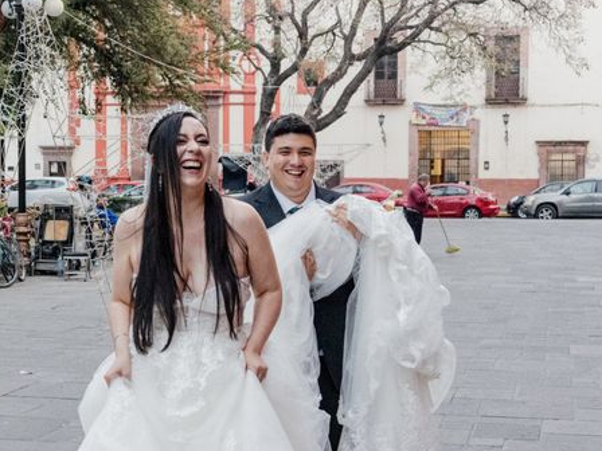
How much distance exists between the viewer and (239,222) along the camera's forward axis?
11.1 ft

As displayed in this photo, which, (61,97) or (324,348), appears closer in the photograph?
(324,348)

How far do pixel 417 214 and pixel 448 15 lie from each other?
23.7m

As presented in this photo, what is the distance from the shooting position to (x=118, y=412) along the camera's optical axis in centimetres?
322

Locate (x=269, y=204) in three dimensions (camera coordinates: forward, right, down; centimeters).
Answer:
(392, -11, -7)

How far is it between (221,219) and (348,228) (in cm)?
63

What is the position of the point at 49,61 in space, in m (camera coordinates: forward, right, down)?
(16.50, -3.70, -2.42)

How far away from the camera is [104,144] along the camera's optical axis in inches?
1684

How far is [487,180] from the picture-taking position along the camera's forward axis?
41.6 metres

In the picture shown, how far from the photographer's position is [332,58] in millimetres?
29924

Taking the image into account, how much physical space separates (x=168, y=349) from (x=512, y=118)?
39.0 m

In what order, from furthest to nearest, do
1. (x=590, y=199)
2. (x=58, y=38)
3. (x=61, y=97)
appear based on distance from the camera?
(x=590, y=199) > (x=58, y=38) > (x=61, y=97)

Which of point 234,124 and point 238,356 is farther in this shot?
point 234,124

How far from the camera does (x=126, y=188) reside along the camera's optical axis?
35.2m

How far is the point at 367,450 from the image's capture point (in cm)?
375

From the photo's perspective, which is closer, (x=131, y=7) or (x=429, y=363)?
(x=429, y=363)

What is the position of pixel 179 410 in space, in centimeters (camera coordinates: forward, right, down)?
(321, -35, 53)

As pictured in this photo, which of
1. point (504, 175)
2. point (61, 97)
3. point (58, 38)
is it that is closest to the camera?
point (61, 97)

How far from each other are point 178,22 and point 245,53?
7.26 feet

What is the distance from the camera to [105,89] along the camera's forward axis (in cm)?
2820

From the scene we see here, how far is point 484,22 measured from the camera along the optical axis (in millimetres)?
28490

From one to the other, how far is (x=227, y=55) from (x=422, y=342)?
78.6ft

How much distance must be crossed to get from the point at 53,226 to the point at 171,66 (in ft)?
26.2
